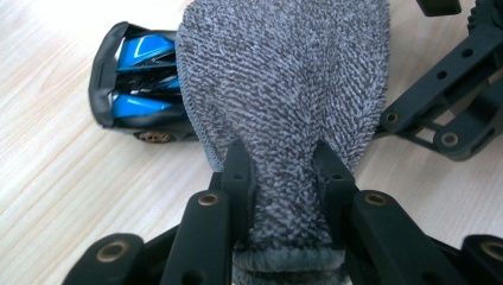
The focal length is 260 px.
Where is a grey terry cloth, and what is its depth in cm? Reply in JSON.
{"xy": [281, 59], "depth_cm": 9.7}
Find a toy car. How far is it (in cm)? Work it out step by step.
Position in the image: (135, 95)
Endpoints: (123, 23), (147, 142)
Apparent size = sqrt((147 - 123)^2 + (142 - 23)^2) = 121 px
Physical size: about 7.3 cm
Distance = focal length * physical size / apparent size = 260 * 7.3 / 121 = 15.7 cm
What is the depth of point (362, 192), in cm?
7.4
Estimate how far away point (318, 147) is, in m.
0.091
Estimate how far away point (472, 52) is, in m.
0.098
